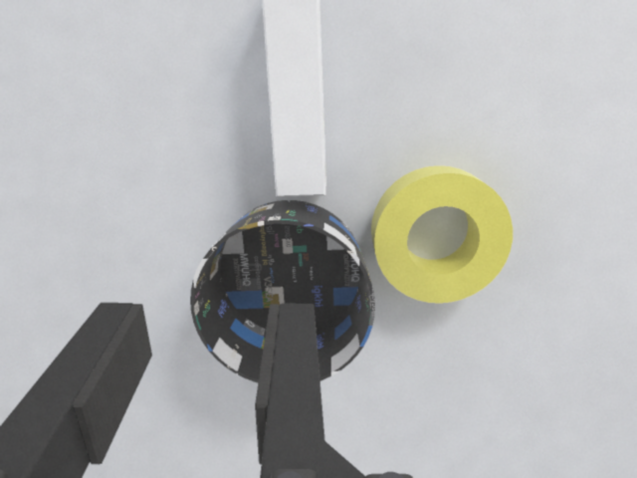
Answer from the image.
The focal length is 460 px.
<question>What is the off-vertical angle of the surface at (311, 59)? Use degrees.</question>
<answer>90</answer>
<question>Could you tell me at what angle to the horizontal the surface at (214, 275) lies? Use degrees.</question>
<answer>86</answer>
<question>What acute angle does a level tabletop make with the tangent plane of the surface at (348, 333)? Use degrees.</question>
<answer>87</answer>
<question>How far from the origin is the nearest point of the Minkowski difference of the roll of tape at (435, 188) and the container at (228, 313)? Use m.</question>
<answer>0.005</answer>
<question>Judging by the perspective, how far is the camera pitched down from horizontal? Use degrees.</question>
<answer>71</answer>
